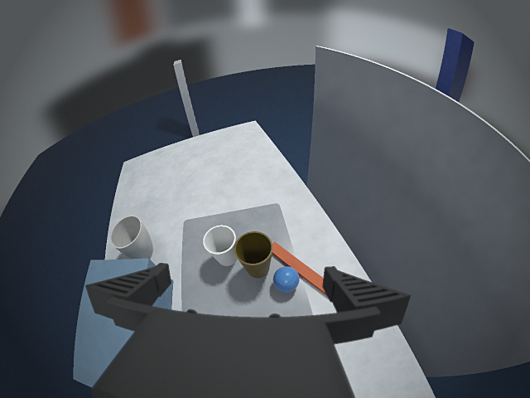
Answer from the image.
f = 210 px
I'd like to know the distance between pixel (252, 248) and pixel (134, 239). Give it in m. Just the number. 0.32
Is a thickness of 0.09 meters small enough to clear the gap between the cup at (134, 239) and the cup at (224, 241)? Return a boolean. true
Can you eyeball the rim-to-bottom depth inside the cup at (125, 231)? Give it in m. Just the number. 0.09
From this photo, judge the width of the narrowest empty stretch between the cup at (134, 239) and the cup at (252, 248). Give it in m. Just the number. 0.22
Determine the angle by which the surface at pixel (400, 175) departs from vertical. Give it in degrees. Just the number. 0
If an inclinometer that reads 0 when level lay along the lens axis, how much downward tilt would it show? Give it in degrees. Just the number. 48
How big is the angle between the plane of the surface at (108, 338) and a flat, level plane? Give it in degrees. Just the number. 0
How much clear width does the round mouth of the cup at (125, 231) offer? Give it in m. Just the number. 0.09
